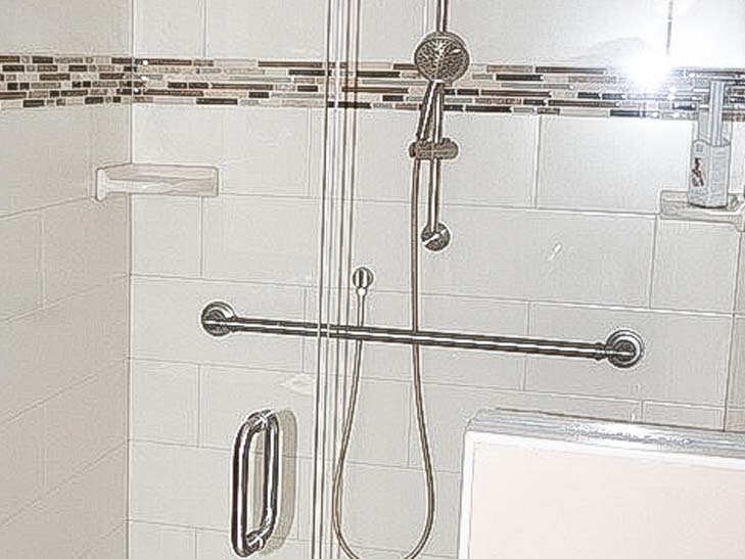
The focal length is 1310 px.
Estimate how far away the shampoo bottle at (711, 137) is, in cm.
210.4
